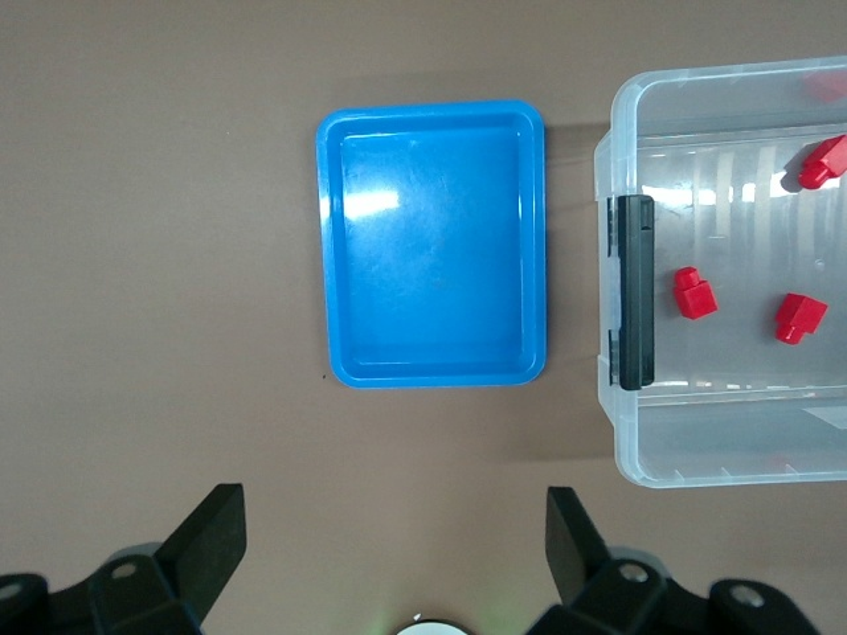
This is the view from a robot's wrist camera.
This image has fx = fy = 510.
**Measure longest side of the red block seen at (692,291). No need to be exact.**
Approximately 6 cm.

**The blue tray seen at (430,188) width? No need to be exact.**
Approximately 27 cm.

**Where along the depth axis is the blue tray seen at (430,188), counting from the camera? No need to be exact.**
Approximately 63 cm.

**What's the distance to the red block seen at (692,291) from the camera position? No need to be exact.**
Approximately 60 cm.

